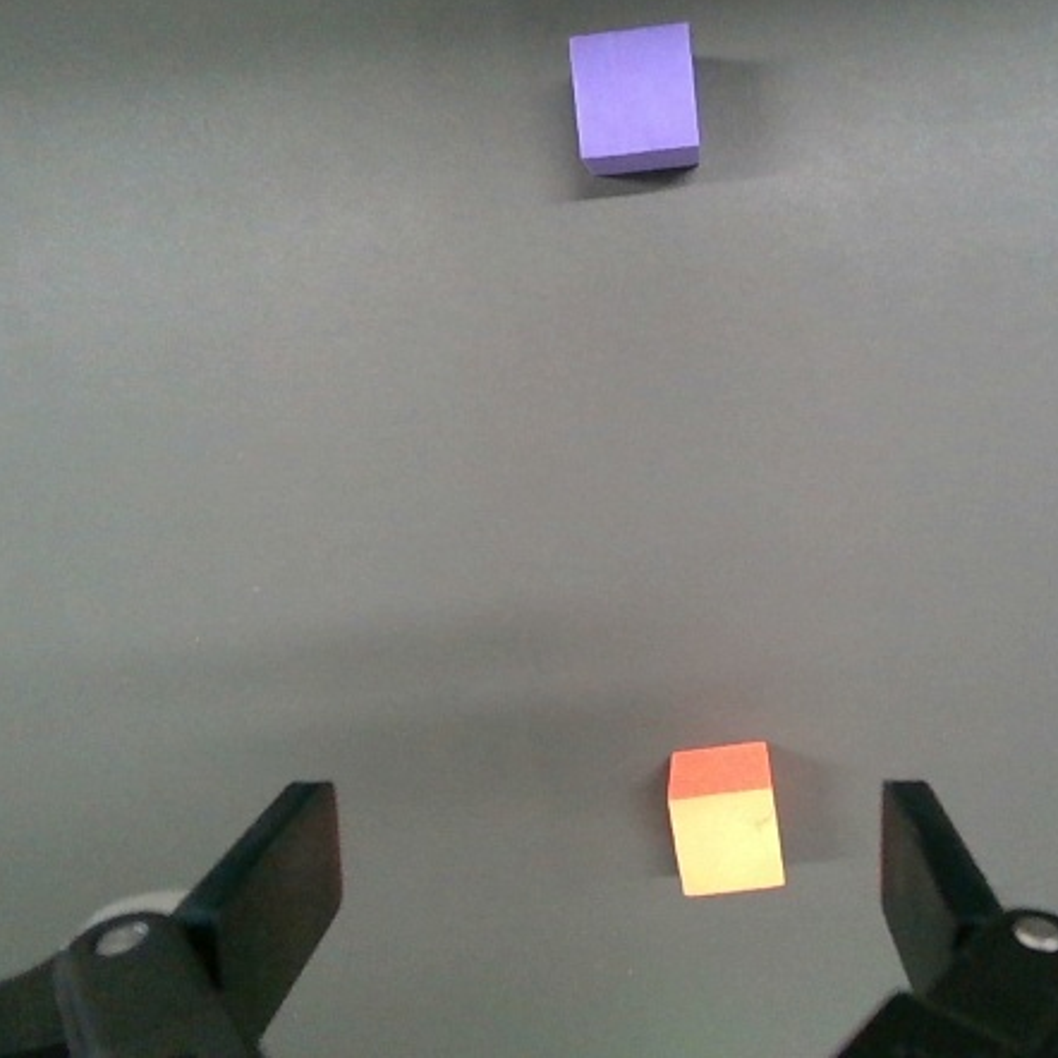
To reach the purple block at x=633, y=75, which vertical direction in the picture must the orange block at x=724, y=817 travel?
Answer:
up
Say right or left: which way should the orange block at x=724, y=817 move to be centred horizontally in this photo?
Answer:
left
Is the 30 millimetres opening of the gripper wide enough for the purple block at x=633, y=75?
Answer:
No.
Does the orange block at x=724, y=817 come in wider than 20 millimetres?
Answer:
Yes.
